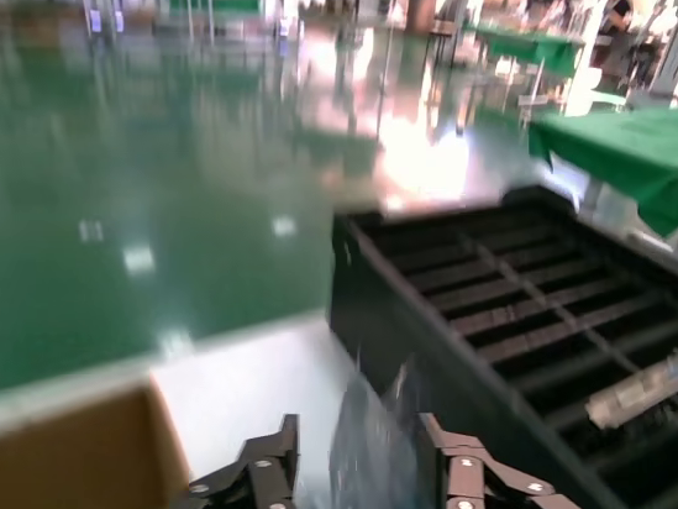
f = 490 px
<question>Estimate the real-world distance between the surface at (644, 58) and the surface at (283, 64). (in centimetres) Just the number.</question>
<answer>414</answer>
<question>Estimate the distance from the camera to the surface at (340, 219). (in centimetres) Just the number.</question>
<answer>53</answer>
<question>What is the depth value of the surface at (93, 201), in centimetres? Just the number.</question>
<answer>257</answer>
